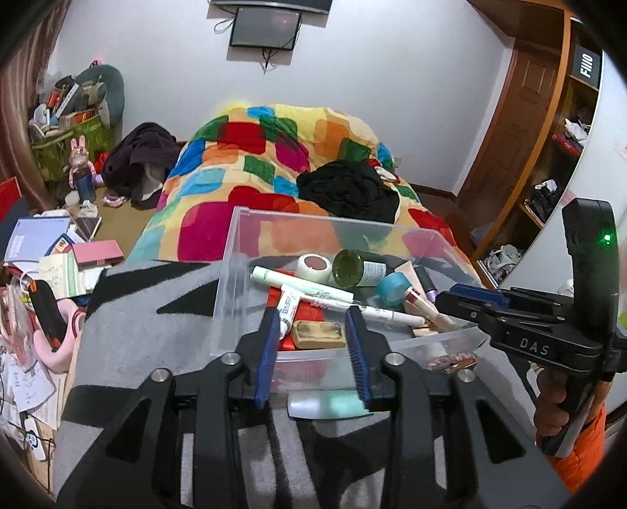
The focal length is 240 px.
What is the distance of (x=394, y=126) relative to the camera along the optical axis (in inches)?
65.48

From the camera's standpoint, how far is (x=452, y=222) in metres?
1.887

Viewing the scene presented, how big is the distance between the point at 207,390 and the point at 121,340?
173 mm

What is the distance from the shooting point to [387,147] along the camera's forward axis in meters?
1.803

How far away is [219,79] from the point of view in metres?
1.163

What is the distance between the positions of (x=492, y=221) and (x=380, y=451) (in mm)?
2271

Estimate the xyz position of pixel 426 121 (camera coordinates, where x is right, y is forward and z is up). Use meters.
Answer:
(0.945, 1.646, 1.107)

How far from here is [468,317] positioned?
14.9 cm

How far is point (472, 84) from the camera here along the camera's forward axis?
1374 mm

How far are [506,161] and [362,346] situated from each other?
7.615 ft

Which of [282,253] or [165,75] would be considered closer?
[282,253]

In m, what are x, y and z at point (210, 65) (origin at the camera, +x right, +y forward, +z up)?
(-0.655, 1.075, 1.184)

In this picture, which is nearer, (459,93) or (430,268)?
(430,268)

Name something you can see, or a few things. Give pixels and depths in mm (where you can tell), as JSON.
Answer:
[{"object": "colourful quilt", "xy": [274, 165], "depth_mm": 701}, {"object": "clear plastic bin", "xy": [235, 251]}, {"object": "mint tube", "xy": [329, 405], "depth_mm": 153}, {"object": "gold bar", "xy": [318, 333], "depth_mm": 174}]

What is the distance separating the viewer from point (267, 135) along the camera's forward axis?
0.710 metres

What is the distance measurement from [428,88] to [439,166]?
2.686 feet

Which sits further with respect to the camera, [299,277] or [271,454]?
[299,277]

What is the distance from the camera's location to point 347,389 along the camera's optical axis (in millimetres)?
171
